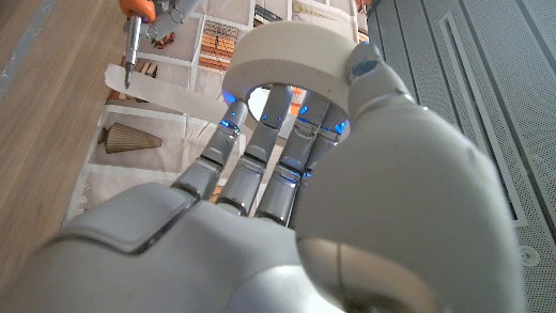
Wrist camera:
Prompt: Depth reading at the roll located at (290, 58) (inches)? Use a full sentence.
Response: Along the camera's viewing axis, the roll located at (290, 58) is 4.7 inches out.

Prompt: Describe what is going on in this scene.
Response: A silver robot hand with blue lights on its fingers is holding a roll of pale tape, with a strip pulled out to the left. A tool with an orange part and a metal tip is near the end of the strip. Below is a surface with printed pictures, with wood grain on the left and a grey perforated panel on the right.

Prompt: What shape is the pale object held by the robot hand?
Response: It is round like a ring, with an open middle.

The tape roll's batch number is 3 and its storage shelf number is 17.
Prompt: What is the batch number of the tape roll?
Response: The tape roll's batch number is 3.

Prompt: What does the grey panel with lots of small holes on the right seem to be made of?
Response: It seems to be made of metal.

